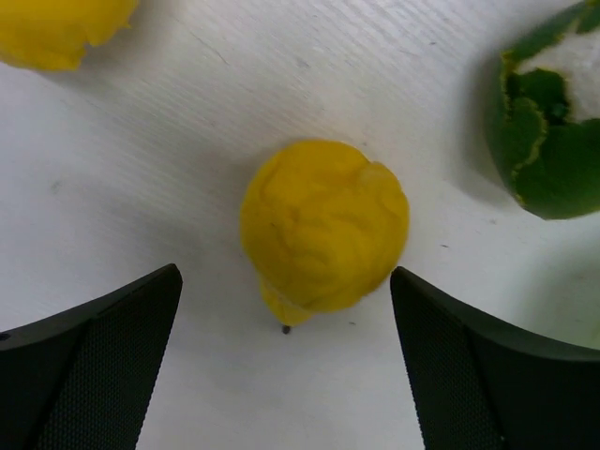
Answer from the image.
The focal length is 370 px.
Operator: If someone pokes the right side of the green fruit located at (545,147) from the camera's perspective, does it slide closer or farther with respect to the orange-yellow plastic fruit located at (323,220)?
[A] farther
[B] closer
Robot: B
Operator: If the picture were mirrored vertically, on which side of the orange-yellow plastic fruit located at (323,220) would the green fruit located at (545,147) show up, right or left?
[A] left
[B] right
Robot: B
